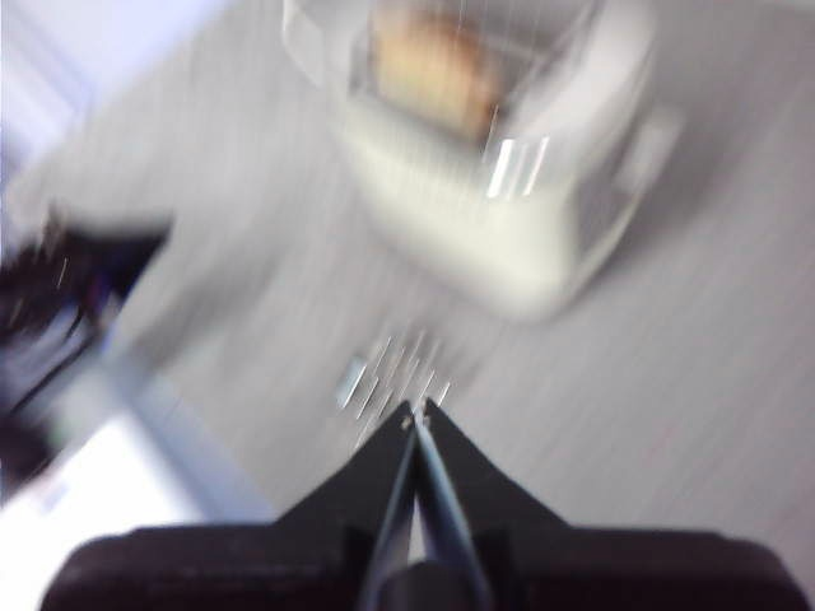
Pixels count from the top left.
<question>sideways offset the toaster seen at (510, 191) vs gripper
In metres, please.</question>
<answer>Around 0.064 m to the right.</answer>
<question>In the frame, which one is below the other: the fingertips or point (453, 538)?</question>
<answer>In the frame, point (453, 538) is below the fingertips.</answer>
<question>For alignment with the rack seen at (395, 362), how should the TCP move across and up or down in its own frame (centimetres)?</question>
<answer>Shift 2.1 cm to the left and 17.4 cm down.</answer>
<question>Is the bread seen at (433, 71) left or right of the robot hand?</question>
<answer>The answer is right.</answer>
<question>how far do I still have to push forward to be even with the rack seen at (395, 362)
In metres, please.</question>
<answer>That'd be 0.376 m.</answer>
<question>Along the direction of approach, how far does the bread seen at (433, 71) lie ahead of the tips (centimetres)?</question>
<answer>Something like 36.9 cm.</answer>
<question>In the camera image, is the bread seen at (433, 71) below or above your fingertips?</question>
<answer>In the camera image, the bread seen at (433, 71) is above the fingertips.</answer>
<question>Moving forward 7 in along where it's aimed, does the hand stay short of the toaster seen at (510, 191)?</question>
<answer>yes</answer>
